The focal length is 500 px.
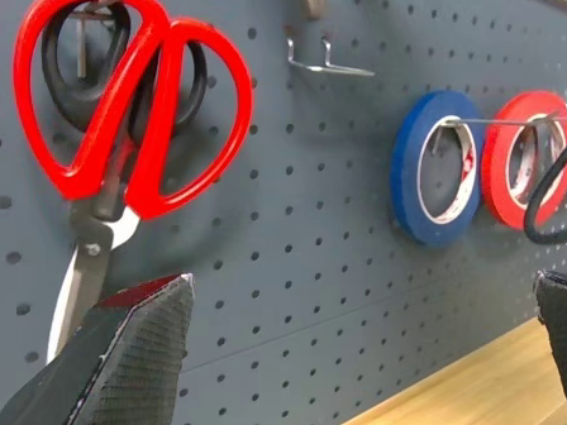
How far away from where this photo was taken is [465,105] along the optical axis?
37.2 cm

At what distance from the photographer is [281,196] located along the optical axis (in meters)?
0.31

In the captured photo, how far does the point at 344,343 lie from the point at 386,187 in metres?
0.13

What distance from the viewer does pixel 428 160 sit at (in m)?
0.37

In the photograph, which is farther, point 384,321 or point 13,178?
point 384,321

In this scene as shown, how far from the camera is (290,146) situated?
0.30 m

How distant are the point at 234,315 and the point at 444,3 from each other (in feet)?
0.87

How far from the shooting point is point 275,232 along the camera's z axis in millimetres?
315

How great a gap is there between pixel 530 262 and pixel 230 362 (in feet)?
1.21

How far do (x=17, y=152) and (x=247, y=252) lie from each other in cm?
13.4

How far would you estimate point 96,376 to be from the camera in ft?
0.21

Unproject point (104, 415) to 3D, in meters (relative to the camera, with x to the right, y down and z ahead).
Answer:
(-0.024, 0.027, 0.066)

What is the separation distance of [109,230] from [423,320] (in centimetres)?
31.3

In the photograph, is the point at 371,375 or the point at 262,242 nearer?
the point at 262,242

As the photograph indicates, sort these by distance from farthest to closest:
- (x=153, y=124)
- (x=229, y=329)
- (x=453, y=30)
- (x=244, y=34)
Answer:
(x=453, y=30)
(x=229, y=329)
(x=244, y=34)
(x=153, y=124)

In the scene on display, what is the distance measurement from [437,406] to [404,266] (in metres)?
0.12

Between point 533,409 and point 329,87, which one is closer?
point 329,87

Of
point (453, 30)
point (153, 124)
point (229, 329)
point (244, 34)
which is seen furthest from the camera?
point (453, 30)

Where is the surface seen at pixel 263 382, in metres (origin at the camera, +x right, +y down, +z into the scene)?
(-0.014, 0.121, 0.350)

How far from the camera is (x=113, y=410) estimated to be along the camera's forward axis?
0.07m

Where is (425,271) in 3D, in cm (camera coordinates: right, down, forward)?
(12.3, 5.1, 42.4)

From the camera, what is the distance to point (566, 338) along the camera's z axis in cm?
8.8

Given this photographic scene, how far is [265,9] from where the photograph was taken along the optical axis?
0.897ft
